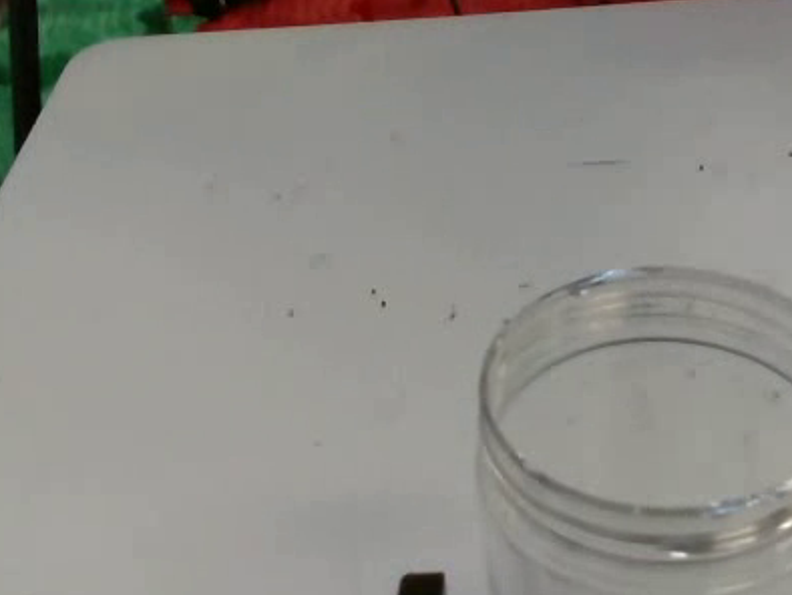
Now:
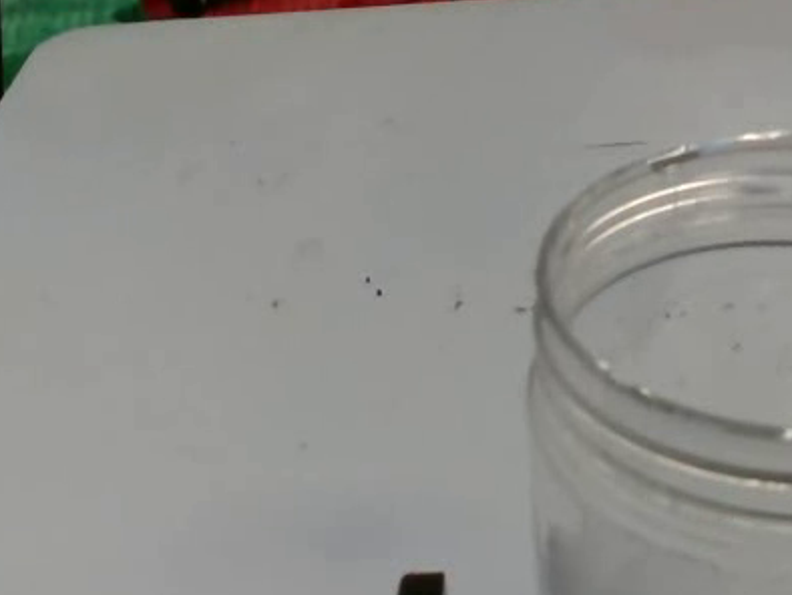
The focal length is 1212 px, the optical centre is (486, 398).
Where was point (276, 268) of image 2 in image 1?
[291, 280]
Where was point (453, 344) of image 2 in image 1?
[446, 354]
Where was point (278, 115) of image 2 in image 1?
[293, 131]
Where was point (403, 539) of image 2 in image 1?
[401, 533]
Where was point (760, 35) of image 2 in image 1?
[736, 56]
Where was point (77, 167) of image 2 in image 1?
[112, 180]
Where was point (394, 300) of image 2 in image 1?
[395, 313]
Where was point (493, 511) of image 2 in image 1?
[477, 506]
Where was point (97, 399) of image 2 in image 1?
[136, 400]
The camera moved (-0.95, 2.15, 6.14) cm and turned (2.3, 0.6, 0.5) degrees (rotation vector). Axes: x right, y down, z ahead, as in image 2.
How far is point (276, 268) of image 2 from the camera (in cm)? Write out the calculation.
In image 1: (291, 280)
Lens distortion: small
Without the rotation = (291, 280) rotated by (-2.3, -0.6, -0.5) degrees = (278, 331)
Shift in y = 331 - 268 = 63 px
Pixels from centre = 331 - 398 = -67 px
Depth = (focal length × move down - pixels from centre × move ahead) / shift = (1212 × 2.15 - (-67) × 6.14) / 63 = (2605.8 - (-411.38)) / 63 = 3017.18 / 63 = 47.9 cm
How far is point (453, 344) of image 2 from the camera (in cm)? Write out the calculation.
In image 1: (446, 354)
Lens distortion: small
Without the rotation = (446, 354) rotated by (-2.3, -0.6, -0.5) degrees = (433, 403)
Shift in y = 403 - 344 = 59 px
Pixels from centre = 403 - 398 = 5 px
Depth = (focal length × move down - pixels from centre × move ahead) / shift = (1212 × 2.15 - 5 × 6.14) / 59 = (2605.8 - 30.7) / 59 = 2575.1 / 59 = 43.6 cm
